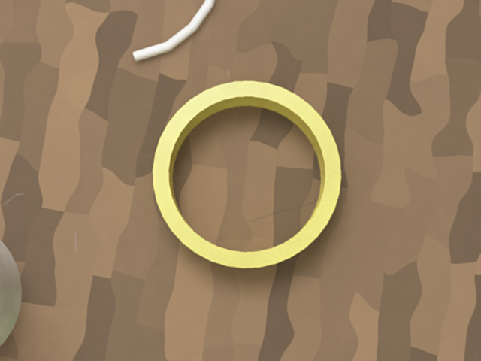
Find the depth of the point at column 212, row 92. (Unit: mm)
Answer: ~421 millimetres.
For the log: distance between the point at column 14, row 262 and the point at column 415, row 200, in mm?
Answer: ~205 millimetres.
I'd like the distance from the camera to the point at column 415, row 200. (Unit: mm)
Answer: ~439 millimetres.
what depth is the point at column 14, row 262 at
(Unit: mm)
Answer: ~434 millimetres.
What's the z-distance of the point at column 145, row 50 from the camera, in mm?
Answer: ~443 millimetres.
Estimate the camera's range to the point at column 53, row 313. (Unit: mm)
Answer: ~433 millimetres.
What's the depth of the point at column 174, row 198 in this frame, in mm?
Answer: ~437 millimetres.
Judging from the image, how far is the point at column 53, row 313 from the point at column 145, row 50, in mm?
Answer: ~142 millimetres.
